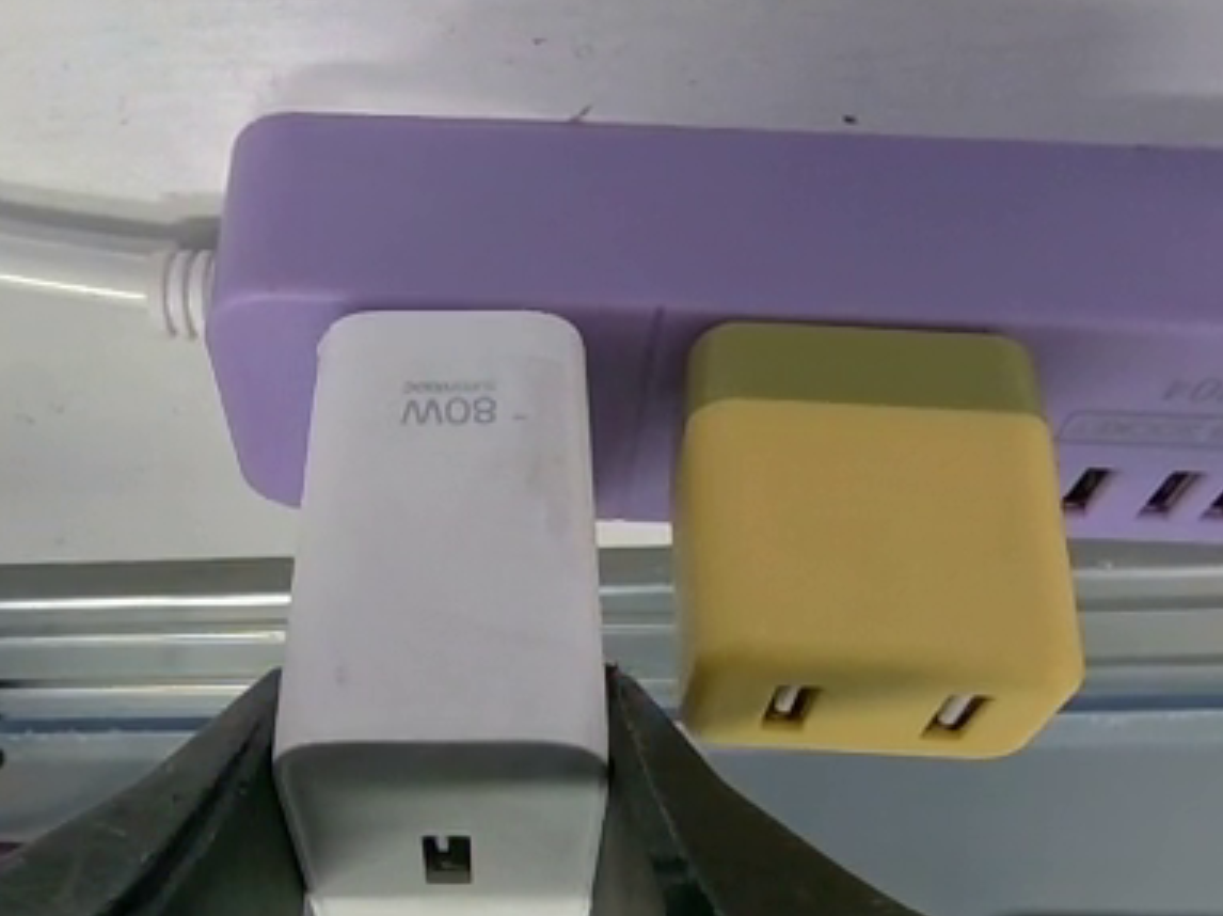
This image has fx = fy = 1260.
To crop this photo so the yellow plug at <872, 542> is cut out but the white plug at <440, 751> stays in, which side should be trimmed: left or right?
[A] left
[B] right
B
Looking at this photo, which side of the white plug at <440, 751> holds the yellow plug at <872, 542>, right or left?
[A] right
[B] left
A
